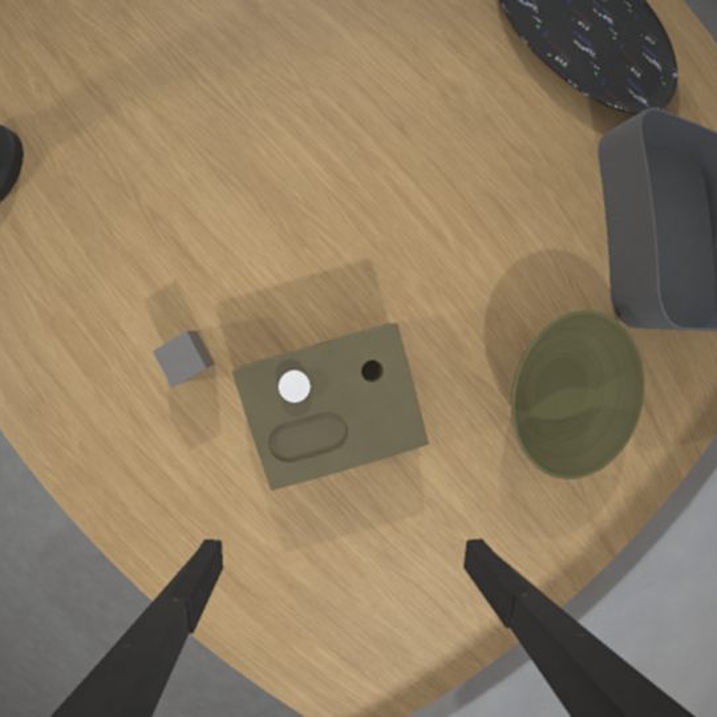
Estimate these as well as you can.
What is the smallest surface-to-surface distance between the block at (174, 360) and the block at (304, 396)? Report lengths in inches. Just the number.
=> 0.8
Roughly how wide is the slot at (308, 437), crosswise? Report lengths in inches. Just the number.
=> 1.2
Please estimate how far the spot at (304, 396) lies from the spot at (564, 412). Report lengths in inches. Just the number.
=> 9.8
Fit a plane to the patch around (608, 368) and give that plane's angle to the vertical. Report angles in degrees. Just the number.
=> 47
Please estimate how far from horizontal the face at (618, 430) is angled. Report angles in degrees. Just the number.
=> 60
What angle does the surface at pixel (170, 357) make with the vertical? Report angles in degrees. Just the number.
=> 90
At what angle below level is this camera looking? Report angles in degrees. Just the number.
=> 82
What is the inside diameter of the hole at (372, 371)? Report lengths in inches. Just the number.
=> 0.7
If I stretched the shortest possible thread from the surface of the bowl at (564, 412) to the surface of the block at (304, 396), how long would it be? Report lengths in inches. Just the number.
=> 2.8
